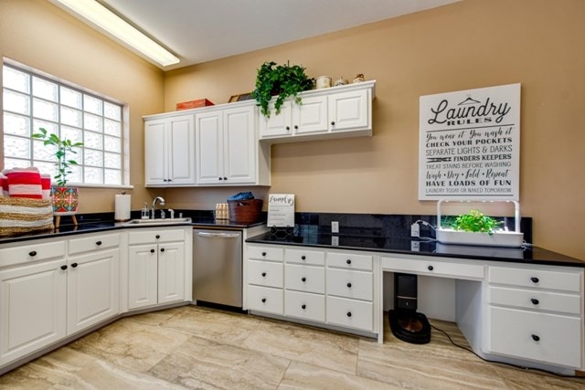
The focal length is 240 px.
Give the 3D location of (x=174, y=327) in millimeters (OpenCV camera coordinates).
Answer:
(-1107, 1240, 2291)

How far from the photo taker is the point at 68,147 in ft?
8.49

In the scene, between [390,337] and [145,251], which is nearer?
[390,337]

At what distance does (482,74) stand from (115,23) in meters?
3.58

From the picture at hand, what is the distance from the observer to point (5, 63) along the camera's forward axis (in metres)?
2.15

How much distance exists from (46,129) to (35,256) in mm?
1411

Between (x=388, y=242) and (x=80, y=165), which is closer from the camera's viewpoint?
(x=388, y=242)

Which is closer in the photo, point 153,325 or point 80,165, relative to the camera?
point 153,325

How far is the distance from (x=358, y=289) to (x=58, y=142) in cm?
307

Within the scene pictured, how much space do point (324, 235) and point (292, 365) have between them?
1.25 metres

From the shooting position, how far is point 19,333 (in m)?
1.69

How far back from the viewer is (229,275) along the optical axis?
2525mm

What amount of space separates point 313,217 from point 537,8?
277cm

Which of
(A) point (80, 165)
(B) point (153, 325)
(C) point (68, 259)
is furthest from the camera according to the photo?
(A) point (80, 165)

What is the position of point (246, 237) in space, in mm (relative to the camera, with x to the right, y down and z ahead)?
(-472, 430, 2504)

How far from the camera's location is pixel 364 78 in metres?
2.58

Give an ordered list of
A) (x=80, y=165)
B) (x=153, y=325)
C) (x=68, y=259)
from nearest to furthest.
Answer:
1. (x=68, y=259)
2. (x=153, y=325)
3. (x=80, y=165)

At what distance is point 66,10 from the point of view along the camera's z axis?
2.45 meters

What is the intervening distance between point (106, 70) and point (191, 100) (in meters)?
0.95

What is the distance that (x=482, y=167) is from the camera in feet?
7.41

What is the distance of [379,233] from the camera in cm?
256

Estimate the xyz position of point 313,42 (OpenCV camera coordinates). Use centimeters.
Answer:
(24, -178, 286)

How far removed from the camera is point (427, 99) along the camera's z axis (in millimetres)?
2410
